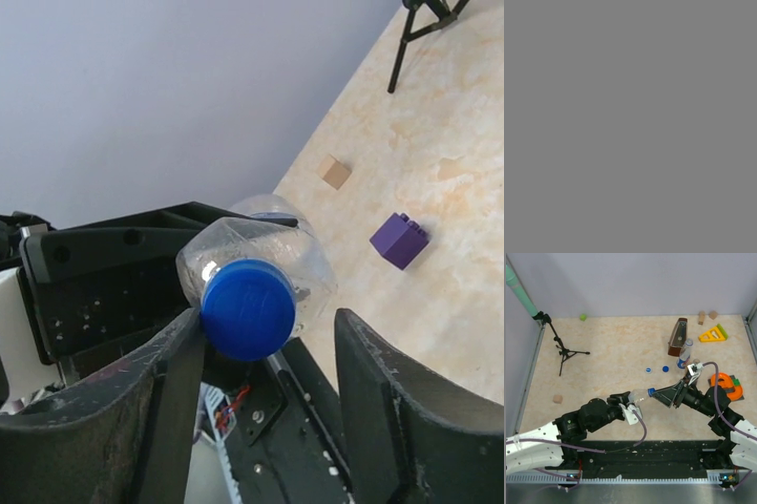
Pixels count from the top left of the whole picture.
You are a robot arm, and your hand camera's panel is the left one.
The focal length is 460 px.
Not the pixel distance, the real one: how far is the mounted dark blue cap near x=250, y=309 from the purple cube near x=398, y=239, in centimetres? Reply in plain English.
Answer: A straight line from the mounted dark blue cap near x=250, y=309 to the purple cube near x=398, y=239 would be 31.0cm long.
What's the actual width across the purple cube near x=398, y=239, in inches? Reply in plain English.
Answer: The physical width of the purple cube near x=398, y=239 comes out to 1.7in.
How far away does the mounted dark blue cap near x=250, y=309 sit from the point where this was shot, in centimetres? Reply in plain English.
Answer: Along the camera's viewing axis, the mounted dark blue cap near x=250, y=309 is 14.0cm out.
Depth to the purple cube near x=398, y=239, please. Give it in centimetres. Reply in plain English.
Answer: Along the camera's viewing axis, the purple cube near x=398, y=239 is 42.5cm out.
